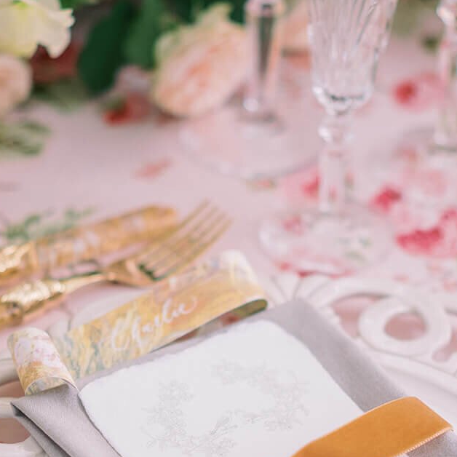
distance camera to the gold calligraphy place card: 29.5 inches.
shallower of the point at column 415, row 455 and the point at column 90, row 92: The point at column 415, row 455.
camera proximity the point at column 97, row 69 vs the point at column 452, row 326: The point at column 452, row 326.
the gold fork @ column 36, row 300 z distance from camera: 30.9 inches.
